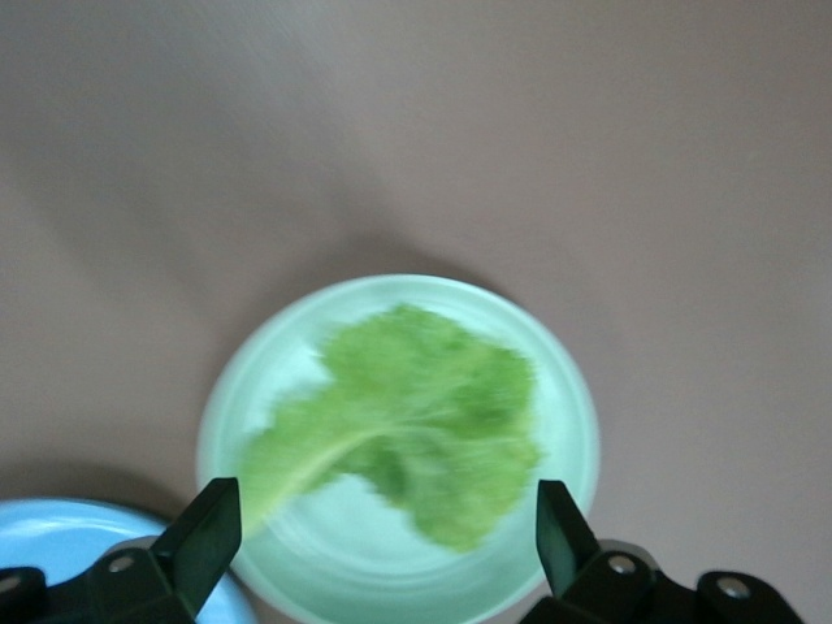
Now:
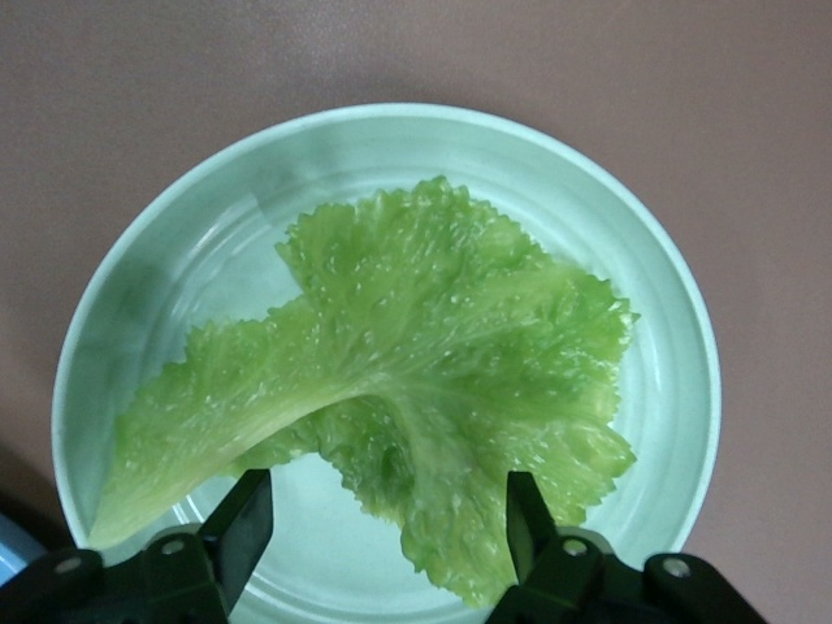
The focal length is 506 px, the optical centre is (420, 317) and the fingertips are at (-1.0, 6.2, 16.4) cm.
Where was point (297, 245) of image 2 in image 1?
[330, 354]
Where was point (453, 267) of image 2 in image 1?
[419, 354]
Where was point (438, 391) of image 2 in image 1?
[421, 428]
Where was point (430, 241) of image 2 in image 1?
[404, 340]
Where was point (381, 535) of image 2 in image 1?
[396, 519]
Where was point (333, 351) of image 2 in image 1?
[356, 413]
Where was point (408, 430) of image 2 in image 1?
[406, 453]
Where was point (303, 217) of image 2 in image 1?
[331, 338]
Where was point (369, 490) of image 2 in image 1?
[385, 493]
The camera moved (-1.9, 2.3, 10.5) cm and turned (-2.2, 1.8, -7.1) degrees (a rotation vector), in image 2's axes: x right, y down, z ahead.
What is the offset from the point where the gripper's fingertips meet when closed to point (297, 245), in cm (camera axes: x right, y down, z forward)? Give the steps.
Same point in image 1: (330, 354)
Lens distortion: small
Corrected for the turn = (330, 354) rotated by (2.2, -1.8, 7.1) degrees = (311, 322)
Shift in y = 322 − 245 = 77 px
Pixels from centre = 322 − 317 = 5 px
Depth = (focal length × move down − pixels from centre × move ahead) ÷ shift = (506 × 2.3 − 5 × 10.5) ÷ 77 = (1163.8 − 52.5) ÷ 77 = 1111.3 ÷ 77 = 14.4 cm
Right of the camera = (x − centre x) × depth ÷ focal length = (297 − 420) × 14.4 ÷ 506 = -3.5 cm
Down from the camera = (y − centre y) × depth ÷ focal length = (245 − 317) × 14.4 ÷ 506 = -2.0 cm
Offset = (right, down, depth) − fingertips = (-3.5, -2.0, 14.4) − (-1.0, 6.2, 16.4) = (-2.5, -8.2, -2.0) cm
Between the fingers? no
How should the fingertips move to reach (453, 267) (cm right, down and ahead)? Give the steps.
Same point in image 1: (419, 354)
Lens distortion: small
Corrected for the turn = (419, 354) rotated by (2.2, -1.8, 7.1) degrees = (400, 333)
Shift in y = 333 − 267 = 66 px
Pixels from centre = 333 − 317 = 16 px
Depth = (focal length × move down − pixels from centre × move ahead) ÷ shift = (506 × 2.3 − 16 × 10.5) ÷ 66 = (1163.8 − 168) ÷ 66 = 995.8 ÷ 66 = 15.1 cm
Right of the camera = (x − centre x) × depth ÷ focal length = (453 − 420) × 15.1 ÷ 506 = 1.0 cm
Down from the camera = (y − centre y) × depth ÷ focal length = (267 − 317) × 15.1 ÷ 506 = -1.5 cm
Offset = (right, down, depth) − fingertips = (1.0, -1.5, 15.1) − (-1.0, 6.2, 16.4) = (2.0, -7.7, -1.3) cm
Between the fingers? no
